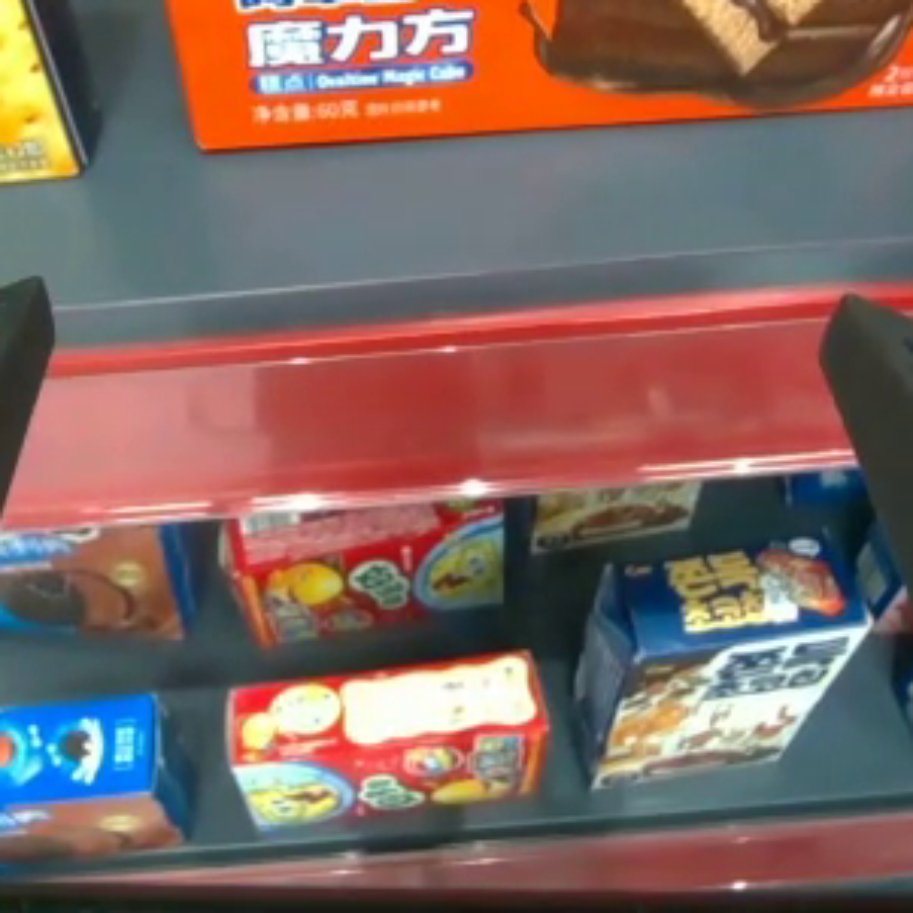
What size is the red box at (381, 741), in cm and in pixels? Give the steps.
Physical size ≈ 14.1 cm
Edge pixels: (231, 761), (547, 720)
Apparent size = √((547 − 231)² + (761 − 720)²) = 319 px
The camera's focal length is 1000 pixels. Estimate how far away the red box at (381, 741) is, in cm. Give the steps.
Depth = focal length × physical size ÷ apparent size = 1000 × 14.1 ÷ 319 = 44.2 cm
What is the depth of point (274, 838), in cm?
47.9
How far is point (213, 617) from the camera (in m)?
0.547
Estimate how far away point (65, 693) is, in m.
0.525
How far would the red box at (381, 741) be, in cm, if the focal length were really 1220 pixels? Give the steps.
Depth = focal length × physical size ÷ apparent size = 1220 × 14.1 ÷ 319 = 53.9 cm
